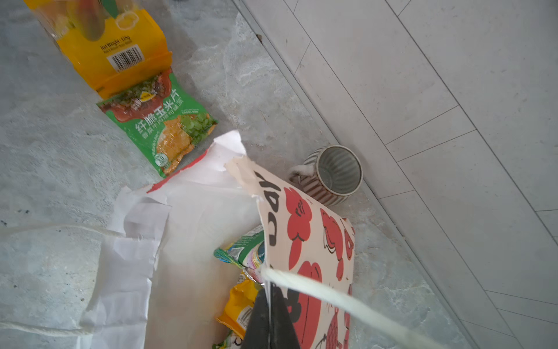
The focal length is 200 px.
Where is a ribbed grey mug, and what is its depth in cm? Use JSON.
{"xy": [326, 172], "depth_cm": 39.1}
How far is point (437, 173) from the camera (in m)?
0.320
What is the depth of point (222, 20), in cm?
42.1
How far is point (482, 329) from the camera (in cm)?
40.3
